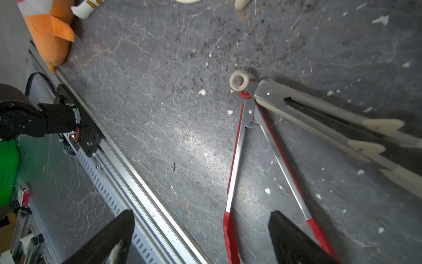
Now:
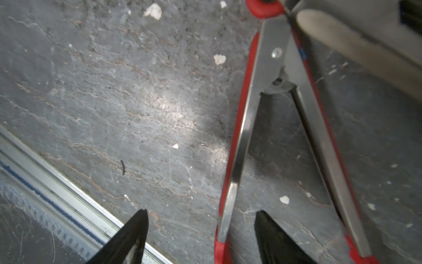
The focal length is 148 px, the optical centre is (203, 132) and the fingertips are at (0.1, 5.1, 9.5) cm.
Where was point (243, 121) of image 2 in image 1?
[238, 139]
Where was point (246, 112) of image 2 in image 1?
[239, 135]
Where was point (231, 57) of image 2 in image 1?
[235, 111]
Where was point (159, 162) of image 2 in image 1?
[195, 164]
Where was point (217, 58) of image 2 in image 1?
[229, 111]
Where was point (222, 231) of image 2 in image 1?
[227, 208]
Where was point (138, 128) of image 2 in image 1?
[186, 143]
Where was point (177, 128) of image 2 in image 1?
[207, 144]
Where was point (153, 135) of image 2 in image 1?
[194, 147]
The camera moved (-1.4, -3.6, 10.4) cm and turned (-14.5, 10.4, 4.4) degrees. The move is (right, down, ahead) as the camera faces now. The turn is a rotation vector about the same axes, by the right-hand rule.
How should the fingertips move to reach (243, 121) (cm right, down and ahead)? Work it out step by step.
Same point in image 1: (238, 139)
Lens distortion: small
With the camera's turn undone = (238, 139) rotated by (14.5, -10.4, -4.4) degrees = (210, 100)
Parallax in x = 210 - 243 = -33 px
Pixels from centre = 210 - 203 = 7 px
Depth = (focal length × move right - pixels from centre × move ahead) / parallax = (148 × (-1.4) - 7 × 10.4) / (-33) = (-207.2 - 72.8) / (-33) = -280 / (-33) = 8.5 cm
Right of the camera = (x - centre x) × depth / focal length = (243 - 203) × 8.5 / 148 = 2.3 cm
Down from the camera = (y - centre y) × depth / focal length = (121 - 132) × 8.5 / 148 = -0.6 cm
Offset = (right, down, depth) - fingertips = (2.3, -0.6, 8.5) - (0.1, 5.1, 9.5) = (2.2, -5.7, -1.0) cm
Is that point where the fingertips would close? no
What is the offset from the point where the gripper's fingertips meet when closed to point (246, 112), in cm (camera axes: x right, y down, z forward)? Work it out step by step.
Same point in image 1: (239, 135)
Lens distortion: small
With the camera's turn undone = (239, 135) rotated by (14.5, -10.4, -4.4) degrees = (211, 95)
Parallax in x = 211 - 246 = -35 px
Pixels from centre = 211 - 203 = 8 px
Depth = (focal length × move right - pixels from centre × move ahead) / parallax = (148 × (-1.4) - 8 × 10.4) / (-35) = (-207.2 - 83.2) / (-35) = -290.4 / (-35) = 8.3 cm
Right of the camera = (x - centre x) × depth / focal length = (246 - 203) × 8.3 / 148 = 2.4 cm
Down from the camera = (y - centre y) × depth / focal length = (112 - 132) × 8.3 / 148 = -1.1 cm
Offset = (right, down, depth) - fingertips = (2.4, -1.1, 8.3) - (0.1, 5.1, 9.5) = (2.3, -6.2, -1.2) cm
Is that point where the fingertips would close? no
